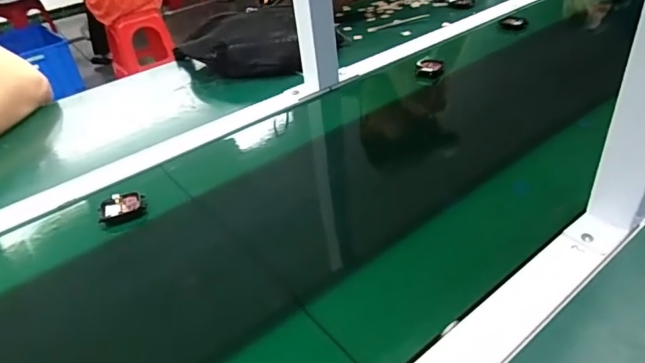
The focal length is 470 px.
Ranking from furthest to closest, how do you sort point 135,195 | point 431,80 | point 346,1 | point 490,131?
point 490,131 → point 346,1 → point 431,80 → point 135,195

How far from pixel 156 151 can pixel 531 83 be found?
823 millimetres

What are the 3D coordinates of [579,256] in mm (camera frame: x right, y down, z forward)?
(217, 64, 393)

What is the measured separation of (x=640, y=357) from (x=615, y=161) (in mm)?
154

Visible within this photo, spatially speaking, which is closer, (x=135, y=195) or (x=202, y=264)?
(x=202, y=264)

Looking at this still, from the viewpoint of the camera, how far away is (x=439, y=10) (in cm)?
98.8

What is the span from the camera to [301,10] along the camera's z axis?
2.150ft

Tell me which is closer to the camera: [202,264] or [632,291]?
[632,291]

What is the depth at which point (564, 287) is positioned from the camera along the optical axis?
36.9 cm

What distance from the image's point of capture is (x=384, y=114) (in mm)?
1302

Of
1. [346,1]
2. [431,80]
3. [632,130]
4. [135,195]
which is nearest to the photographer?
[632,130]

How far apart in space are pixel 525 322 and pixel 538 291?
33mm

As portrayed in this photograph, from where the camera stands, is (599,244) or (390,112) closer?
(599,244)

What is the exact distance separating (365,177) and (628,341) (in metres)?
1.10

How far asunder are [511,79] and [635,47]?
31.77 inches

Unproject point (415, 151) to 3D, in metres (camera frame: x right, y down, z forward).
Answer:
(0.270, -0.089, 1.367)

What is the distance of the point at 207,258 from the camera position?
45.1cm

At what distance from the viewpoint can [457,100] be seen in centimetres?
124.0

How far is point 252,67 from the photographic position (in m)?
0.79

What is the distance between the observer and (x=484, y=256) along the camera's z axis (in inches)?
16.95

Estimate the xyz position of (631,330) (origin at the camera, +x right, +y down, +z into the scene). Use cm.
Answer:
(22.5, 10.8, 33.7)

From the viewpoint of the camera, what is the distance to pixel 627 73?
34.9 centimetres

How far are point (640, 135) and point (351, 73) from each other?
0.47m
